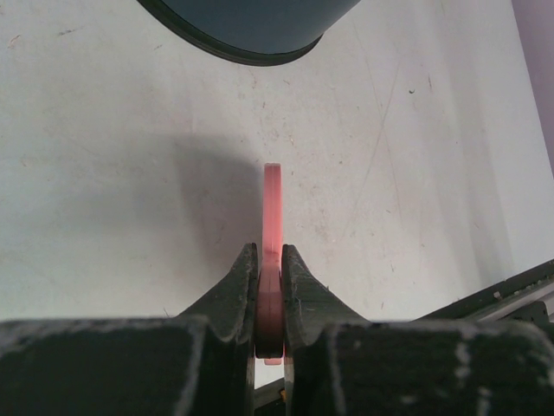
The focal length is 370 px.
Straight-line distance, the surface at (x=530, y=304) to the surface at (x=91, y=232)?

558mm.

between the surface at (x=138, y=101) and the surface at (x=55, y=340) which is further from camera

The surface at (x=138, y=101).

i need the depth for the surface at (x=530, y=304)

511mm.

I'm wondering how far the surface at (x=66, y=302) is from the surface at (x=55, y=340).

213mm.

